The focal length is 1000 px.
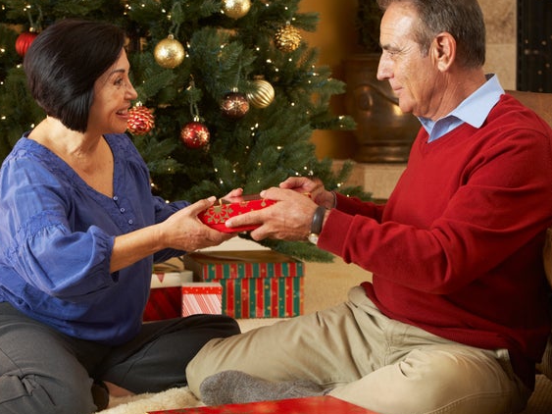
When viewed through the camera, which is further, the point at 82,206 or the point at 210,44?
the point at 210,44

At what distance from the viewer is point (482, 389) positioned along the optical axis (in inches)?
68.5

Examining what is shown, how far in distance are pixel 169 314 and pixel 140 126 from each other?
56cm

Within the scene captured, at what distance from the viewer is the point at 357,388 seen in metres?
1.77

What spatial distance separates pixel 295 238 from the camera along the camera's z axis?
72.3 inches

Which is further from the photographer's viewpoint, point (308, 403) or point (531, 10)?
point (531, 10)

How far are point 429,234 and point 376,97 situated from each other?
3639 mm

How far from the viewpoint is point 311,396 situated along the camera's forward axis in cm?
178

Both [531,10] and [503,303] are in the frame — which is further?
[531,10]

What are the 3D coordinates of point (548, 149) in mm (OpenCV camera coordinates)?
(471, -99, 1730)

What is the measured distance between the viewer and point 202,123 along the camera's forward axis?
3249mm

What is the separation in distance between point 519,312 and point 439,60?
0.48m

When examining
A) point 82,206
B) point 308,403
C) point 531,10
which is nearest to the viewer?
point 308,403

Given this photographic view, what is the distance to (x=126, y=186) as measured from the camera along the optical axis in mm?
2136

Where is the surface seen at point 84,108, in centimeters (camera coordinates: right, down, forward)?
(-38, -20, 198)

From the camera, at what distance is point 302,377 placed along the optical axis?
1.97m

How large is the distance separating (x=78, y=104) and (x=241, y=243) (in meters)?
1.63

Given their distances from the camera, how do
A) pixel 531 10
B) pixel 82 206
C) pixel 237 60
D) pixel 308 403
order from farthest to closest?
pixel 531 10, pixel 237 60, pixel 82 206, pixel 308 403

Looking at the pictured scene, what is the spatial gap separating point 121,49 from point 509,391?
1.02 meters

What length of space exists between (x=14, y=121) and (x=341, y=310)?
1.51m

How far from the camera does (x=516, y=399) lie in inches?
72.3

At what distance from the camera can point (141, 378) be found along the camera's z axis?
2141 mm

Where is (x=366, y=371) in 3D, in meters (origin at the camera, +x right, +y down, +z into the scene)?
(0.17, 0.32, 1.93)
